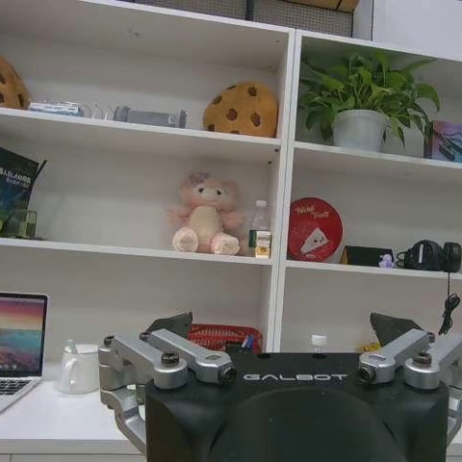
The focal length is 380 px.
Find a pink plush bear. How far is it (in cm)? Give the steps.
Pixel: (209, 199)
Edge pixels: (170, 211), (243, 215)
Size in pixels = √((243 − 170)² + (215 − 211)²) = 73 px
Physical size ≈ 22.6 cm
Distance from the camera = focal length × physical size / size in pixels = 380 × 22.6 / 73 = 117.6 cm
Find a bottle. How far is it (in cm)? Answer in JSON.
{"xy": [261, 230], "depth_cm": 115.3}
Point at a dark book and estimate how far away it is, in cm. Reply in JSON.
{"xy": [6, 173], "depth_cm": 109.1}
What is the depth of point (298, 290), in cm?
131.2
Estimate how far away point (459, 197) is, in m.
1.42
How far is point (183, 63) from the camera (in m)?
1.30
